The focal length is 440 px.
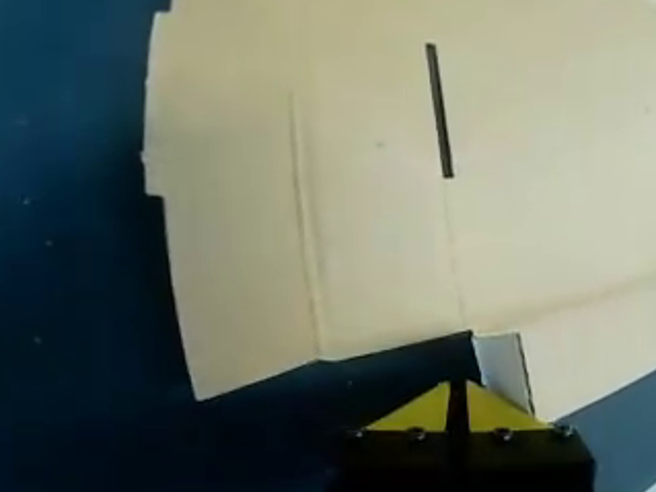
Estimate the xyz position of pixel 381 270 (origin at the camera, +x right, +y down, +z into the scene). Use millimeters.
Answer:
(15, 7, 120)

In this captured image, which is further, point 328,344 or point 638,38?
point 638,38

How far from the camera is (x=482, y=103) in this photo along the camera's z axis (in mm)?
128

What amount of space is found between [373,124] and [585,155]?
8.2cm

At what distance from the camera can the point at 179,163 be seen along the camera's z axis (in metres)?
0.11

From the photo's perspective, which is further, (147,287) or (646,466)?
(646,466)

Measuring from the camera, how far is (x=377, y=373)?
4.70 inches

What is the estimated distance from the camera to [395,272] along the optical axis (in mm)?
121

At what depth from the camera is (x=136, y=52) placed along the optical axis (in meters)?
0.11

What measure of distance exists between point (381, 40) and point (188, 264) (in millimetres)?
85

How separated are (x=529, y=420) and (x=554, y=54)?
131mm

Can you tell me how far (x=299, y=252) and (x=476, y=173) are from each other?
0.06 metres

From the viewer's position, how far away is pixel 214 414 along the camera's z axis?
0.11m

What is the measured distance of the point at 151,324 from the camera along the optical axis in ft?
0.35

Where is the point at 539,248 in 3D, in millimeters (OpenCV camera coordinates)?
(69, 1, 131)

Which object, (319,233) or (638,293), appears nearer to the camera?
(319,233)

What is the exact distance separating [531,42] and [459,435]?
5.29 inches

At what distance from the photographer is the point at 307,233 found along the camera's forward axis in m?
0.12

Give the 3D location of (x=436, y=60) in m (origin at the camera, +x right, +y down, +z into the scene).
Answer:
(0.032, -0.059, 0.125)

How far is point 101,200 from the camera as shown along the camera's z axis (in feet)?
0.35

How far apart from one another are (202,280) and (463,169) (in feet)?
0.27
